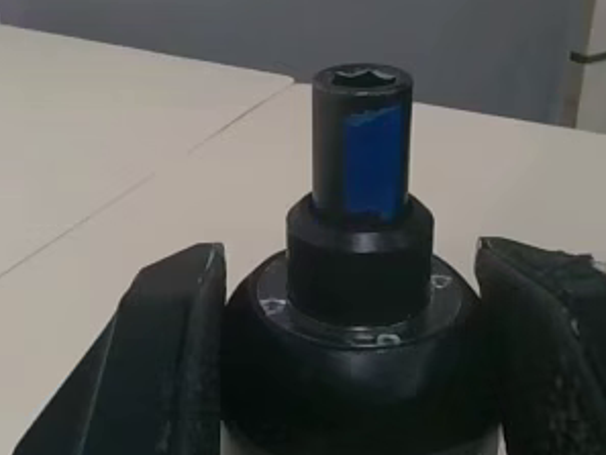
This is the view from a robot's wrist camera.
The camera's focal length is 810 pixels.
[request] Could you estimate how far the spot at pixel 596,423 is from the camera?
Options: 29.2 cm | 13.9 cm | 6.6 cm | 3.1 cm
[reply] 6.6 cm
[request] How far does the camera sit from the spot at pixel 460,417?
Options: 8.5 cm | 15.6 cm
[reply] 8.5 cm
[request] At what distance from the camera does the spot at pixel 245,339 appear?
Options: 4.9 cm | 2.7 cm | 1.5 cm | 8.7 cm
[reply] 8.7 cm
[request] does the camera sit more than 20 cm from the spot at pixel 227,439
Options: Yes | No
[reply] No
